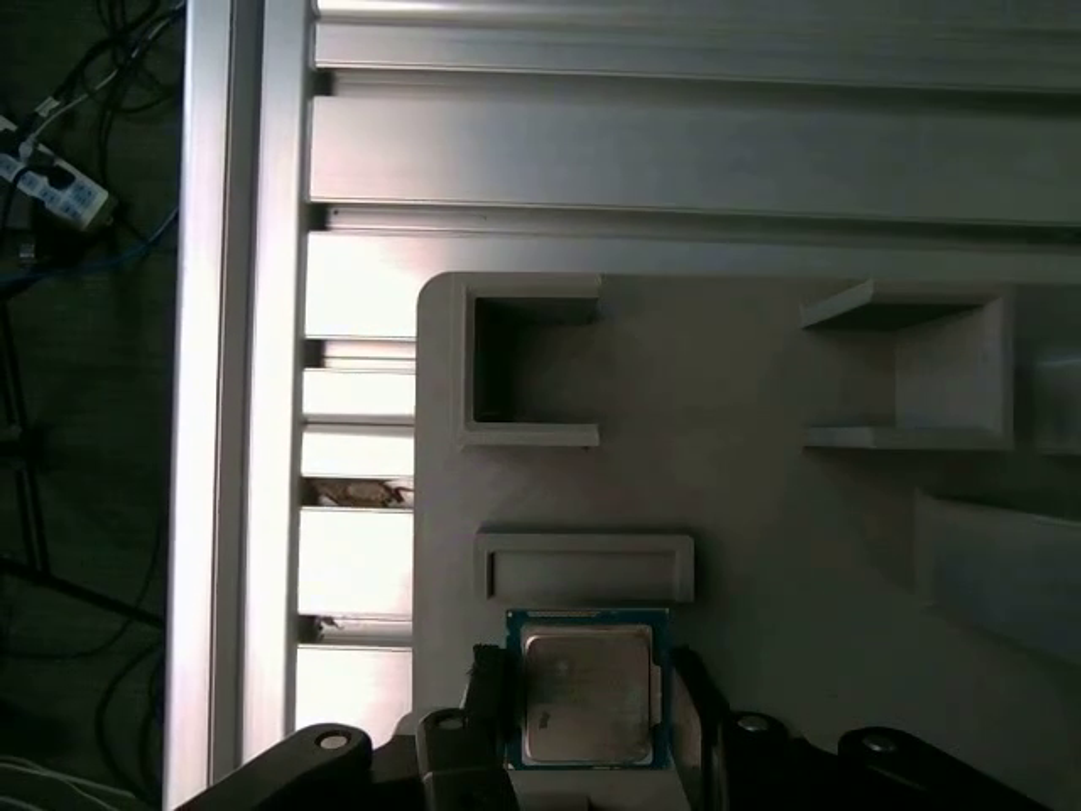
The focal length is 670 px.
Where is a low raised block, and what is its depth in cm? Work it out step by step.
Position in the image: (583, 566)
Edges: (474, 567), (692, 571)
Span in the image = sqrt((692 - 474)**2 + (571 - 567)**2) = 218 px
Real span ~ 5.7 cm
Distance = focal length * real span / span in the image = 670 * 5.7 / 218 = 17.5 cm
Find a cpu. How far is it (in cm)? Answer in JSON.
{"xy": [586, 690], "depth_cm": 14.9}
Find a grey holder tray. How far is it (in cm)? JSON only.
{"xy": [760, 490], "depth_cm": 18.7}
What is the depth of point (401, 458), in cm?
19.4
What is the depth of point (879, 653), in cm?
18.7
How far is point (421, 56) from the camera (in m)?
0.195
